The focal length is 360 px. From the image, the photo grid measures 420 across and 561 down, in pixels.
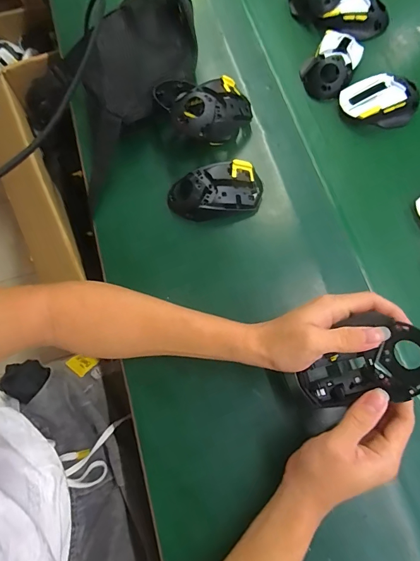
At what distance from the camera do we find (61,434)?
486 millimetres

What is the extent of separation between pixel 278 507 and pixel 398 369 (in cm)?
16.2

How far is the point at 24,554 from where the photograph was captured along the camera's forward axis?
14.59 inches

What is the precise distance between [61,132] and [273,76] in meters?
0.414

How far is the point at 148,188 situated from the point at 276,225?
0.179 meters

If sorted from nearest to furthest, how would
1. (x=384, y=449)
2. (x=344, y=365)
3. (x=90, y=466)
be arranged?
(x=384, y=449), (x=344, y=365), (x=90, y=466)

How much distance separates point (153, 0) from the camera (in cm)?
52.1

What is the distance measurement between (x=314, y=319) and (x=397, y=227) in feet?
0.733

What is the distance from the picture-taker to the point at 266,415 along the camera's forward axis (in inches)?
15.50

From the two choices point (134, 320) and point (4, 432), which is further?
point (4, 432)

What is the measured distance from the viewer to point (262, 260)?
1.471 feet

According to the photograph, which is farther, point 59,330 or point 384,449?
point 59,330

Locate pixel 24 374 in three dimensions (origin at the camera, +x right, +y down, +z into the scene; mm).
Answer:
(-253, 127, 501)

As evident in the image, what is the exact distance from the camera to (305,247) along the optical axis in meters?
0.448

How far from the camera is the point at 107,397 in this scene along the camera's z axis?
0.537m

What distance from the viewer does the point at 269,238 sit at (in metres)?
0.453

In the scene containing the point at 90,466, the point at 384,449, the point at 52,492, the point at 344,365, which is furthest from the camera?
the point at 90,466

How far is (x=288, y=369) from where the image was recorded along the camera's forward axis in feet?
1.055

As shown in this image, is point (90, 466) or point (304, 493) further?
point (90, 466)

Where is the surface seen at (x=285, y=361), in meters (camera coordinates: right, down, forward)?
(0.067, 0.071, 0.319)

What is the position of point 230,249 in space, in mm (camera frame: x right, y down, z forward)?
(26, -40, 452)

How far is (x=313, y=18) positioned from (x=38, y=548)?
0.775m
